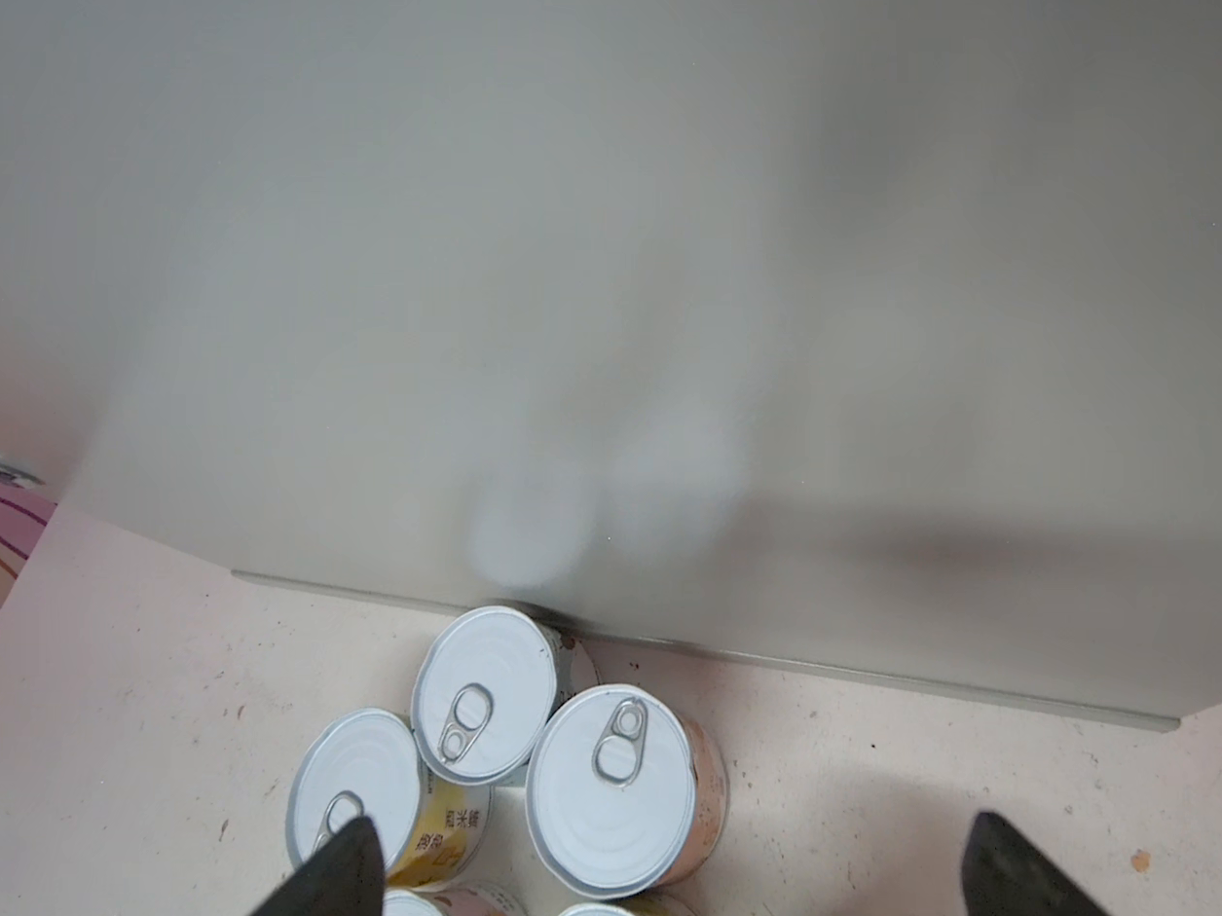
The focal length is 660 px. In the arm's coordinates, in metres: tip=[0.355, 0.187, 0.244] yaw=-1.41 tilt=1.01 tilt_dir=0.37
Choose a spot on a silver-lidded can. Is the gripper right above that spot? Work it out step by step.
Silver-lidded can: pixel (501, 672)
Spot straight below the gripper: (823, 856)
Offset right in the picture ≈ -0.132 m
Offset up in the picture ≈ 0.072 m
Picture right, in the arm's axes = (cos(yaw), sin(yaw)) = (cos(-1.41), sin(-1.41)) = (0.160, -0.987)
Picture up, in the arm's axes = (-sin(yaw), cos(yaw)) = (0.987, 0.160)
Move = offset right × picture right + offset up × picture up = -0.132 × (0.160, -0.987) + 0.072 × (0.987, 0.160) = (0.050, 0.142) m
Target = tip + move = (0.355, 0.187) + (0.050, 0.142) = (0.405, 0.329) m
Distance to move = √(0.050² + 0.142²) = 0.151 m
Lined up (within 0.02 m)? 0.151 ≥ 0.02, so no
